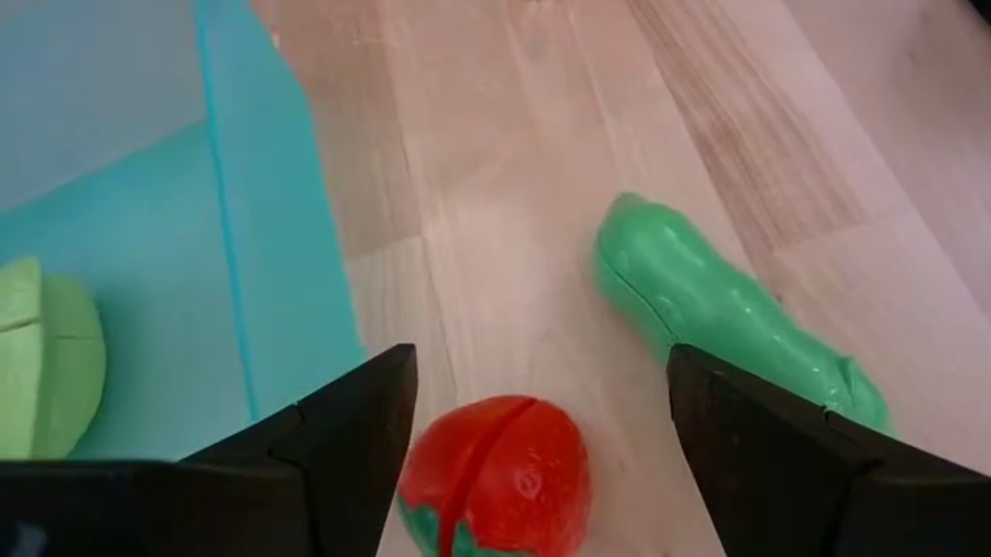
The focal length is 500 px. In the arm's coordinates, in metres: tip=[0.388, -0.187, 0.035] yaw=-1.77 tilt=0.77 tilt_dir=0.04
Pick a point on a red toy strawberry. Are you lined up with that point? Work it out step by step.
Red toy strawberry: at (493, 480)
Where the gripper would land if lowered vertically: (564, 397)
Error right in the image ≈ -0.012 m
Error up in the image ≈ -0.023 m
Image right, in the arm's axes = (cos(yaw), sin(yaw)) = (cos(-1.77), sin(-1.77)) = (-0.198, -0.980)
Image up, in the arm's axes = (-sin(yaw), cos(yaw)) = (0.980, -0.198)
Move = error right × image right + error up × image up = -0.012 × (-0.198, -0.980) + (-0.023) × (0.980, -0.198) = (-0.020, 0.016) m
Target = tip + move = (0.388, -0.187) + (-0.020, 0.016) = (0.368, -0.171) m
Length of the move = √((-0.020)² + 0.016²) = 0.026 m
Lined up (within 0.02 m)? 0.026 ≥ 0.02, so no
